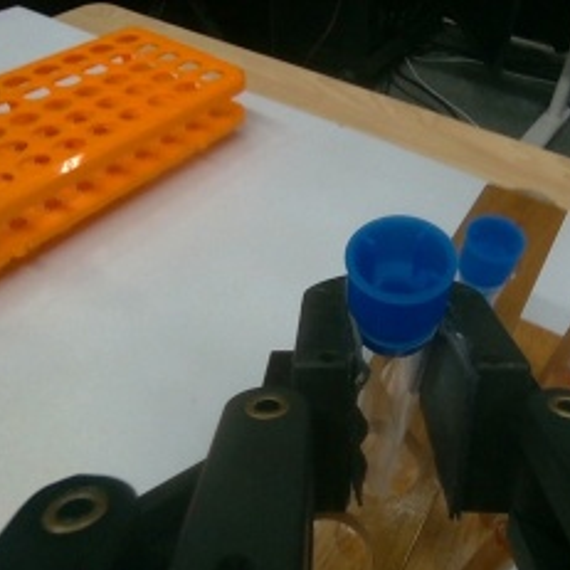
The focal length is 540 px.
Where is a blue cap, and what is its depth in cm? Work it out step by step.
Pixel: (494, 245)
Endpoints: (464, 240), (515, 265)
Apparent size = sqrt((515 - 464)^2 + (265 - 240)^2) = 57 px
Physical size ≈ 1.5 cm
Distance = focal length * physical size / apparent size = 540 * 1.5 / 57 = 14.2 cm
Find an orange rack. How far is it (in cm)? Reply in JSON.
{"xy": [20, 151], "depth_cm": 30.4}
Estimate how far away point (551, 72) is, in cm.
189.1
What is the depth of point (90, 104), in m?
0.333
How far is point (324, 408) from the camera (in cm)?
7.6
